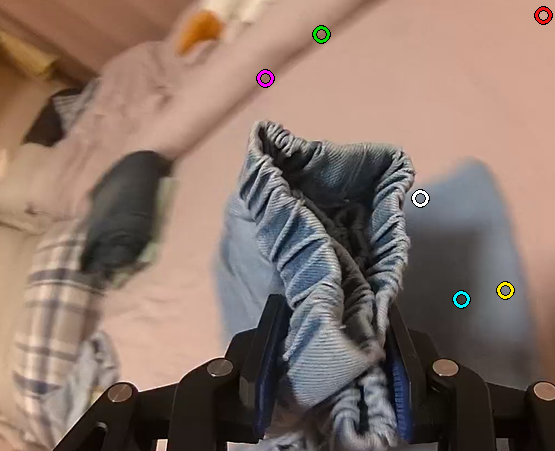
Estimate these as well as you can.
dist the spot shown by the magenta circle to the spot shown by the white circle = 28 cm
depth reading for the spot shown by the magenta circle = 37 cm
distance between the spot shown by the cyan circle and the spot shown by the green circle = 31 cm
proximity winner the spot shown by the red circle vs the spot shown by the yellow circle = the spot shown by the yellow circle
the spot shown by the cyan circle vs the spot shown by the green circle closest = the spot shown by the cyan circle
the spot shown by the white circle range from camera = 17 cm
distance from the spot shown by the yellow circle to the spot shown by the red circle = 19 cm
